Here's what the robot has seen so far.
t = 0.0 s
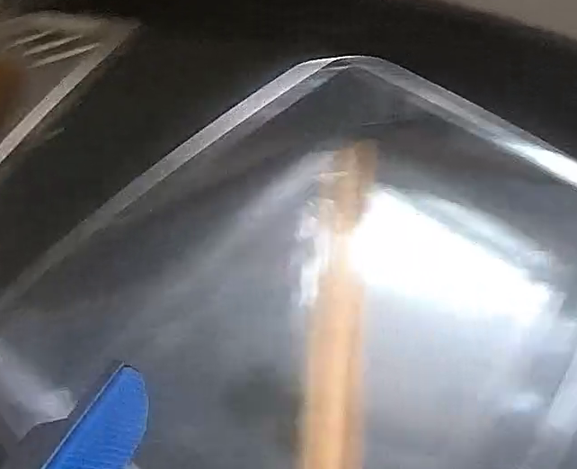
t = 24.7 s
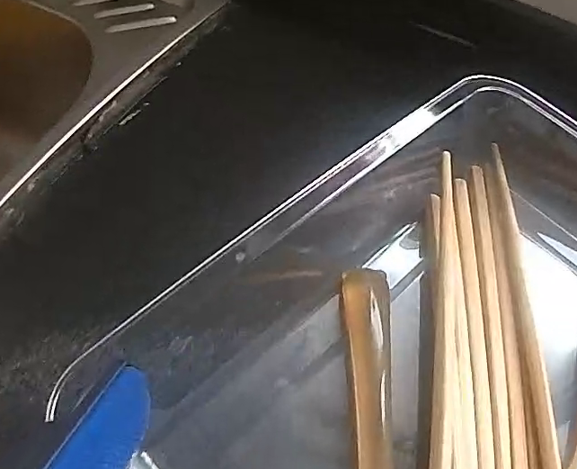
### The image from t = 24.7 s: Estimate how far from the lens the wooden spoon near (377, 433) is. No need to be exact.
8 inches

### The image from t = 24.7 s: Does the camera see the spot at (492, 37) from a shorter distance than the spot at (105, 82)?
no

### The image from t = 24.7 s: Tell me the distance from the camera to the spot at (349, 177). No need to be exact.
9 inches

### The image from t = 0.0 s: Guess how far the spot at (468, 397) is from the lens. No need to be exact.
9 inches

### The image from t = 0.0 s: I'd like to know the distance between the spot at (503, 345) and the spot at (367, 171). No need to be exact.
5 inches

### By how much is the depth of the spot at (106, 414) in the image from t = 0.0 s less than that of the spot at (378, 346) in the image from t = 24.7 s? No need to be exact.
4 inches

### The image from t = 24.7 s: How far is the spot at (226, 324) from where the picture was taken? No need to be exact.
9 inches

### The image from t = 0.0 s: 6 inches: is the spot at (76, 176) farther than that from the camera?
yes

